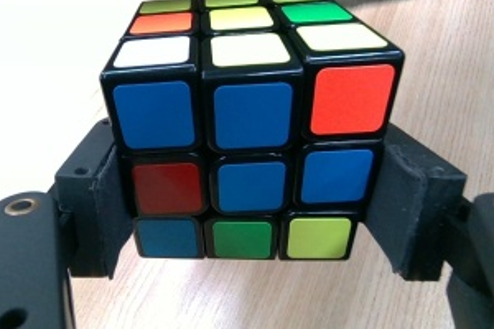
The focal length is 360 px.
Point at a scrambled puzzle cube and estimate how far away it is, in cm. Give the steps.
Position in the image: (251, 139)
Edge pixels: (112, 124), (386, 124)
Apparent size = 386 - 112 = 274 px
Actual size ~ 5.8 cm
Depth = focal length * actual size / apparent size = 360 * 5.8 / 274 = 7.6 cm
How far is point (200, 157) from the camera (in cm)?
8.1
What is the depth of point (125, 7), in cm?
32.5
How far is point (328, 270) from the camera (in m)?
0.152
